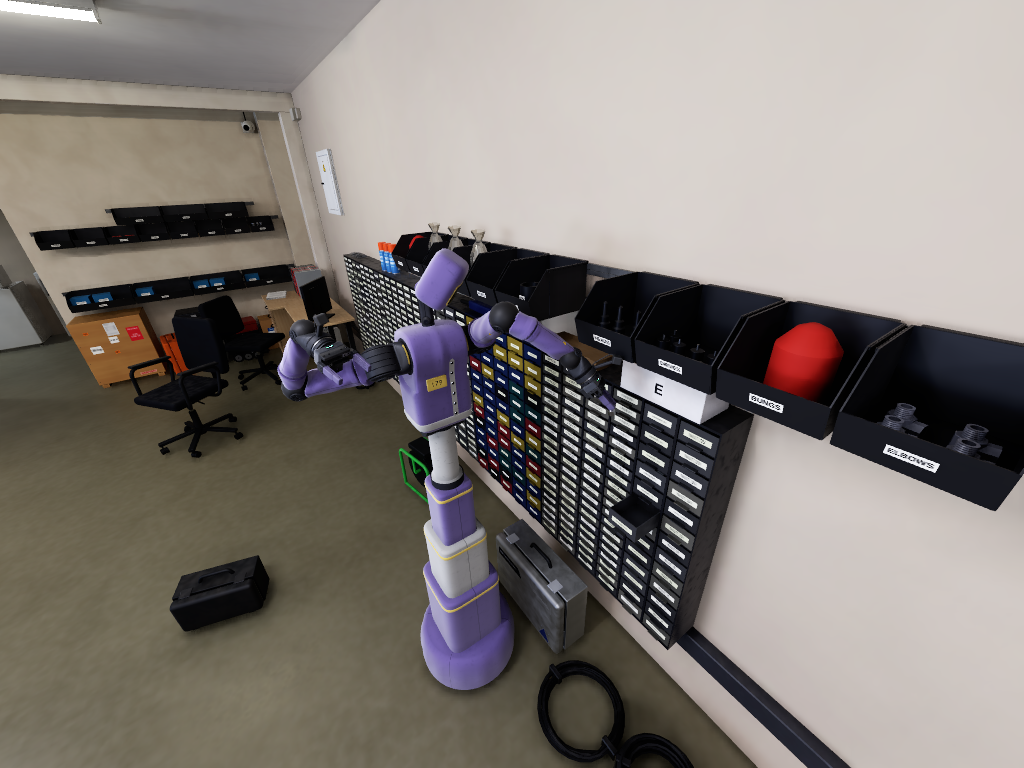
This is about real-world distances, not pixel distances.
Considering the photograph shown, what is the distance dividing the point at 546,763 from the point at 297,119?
18.460 feet

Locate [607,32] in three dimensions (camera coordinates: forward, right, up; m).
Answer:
(1.157, 0.275, 1.013)

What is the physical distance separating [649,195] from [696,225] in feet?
0.601

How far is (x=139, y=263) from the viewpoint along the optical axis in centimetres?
465.2

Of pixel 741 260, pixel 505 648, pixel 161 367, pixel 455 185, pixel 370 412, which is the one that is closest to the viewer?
pixel 741 260

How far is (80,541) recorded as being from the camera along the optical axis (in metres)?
2.576

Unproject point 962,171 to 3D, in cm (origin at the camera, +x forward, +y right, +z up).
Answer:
(69.5, 78.0, 36.8)

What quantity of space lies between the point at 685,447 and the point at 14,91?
18.760 ft

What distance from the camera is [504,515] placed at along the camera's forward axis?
266.0cm

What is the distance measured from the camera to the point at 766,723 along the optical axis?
1344 mm

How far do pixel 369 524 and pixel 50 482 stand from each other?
269.0 centimetres

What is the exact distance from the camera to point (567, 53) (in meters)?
1.290

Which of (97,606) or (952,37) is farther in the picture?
(97,606)

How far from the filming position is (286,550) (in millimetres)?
2462

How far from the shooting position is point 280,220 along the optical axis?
527.3 centimetres

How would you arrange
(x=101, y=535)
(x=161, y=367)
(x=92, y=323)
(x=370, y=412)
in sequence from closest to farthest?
(x=101, y=535)
(x=370, y=412)
(x=92, y=323)
(x=161, y=367)

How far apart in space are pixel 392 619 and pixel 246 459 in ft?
6.822

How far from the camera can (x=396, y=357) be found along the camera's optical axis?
1.147m

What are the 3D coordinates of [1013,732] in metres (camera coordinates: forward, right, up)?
(0.857, 1.071, -0.744)

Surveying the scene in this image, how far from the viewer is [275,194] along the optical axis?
5129 millimetres

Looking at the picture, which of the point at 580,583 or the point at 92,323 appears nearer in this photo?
the point at 580,583

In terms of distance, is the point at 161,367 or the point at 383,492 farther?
the point at 161,367

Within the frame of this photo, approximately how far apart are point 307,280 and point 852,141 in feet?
17.051
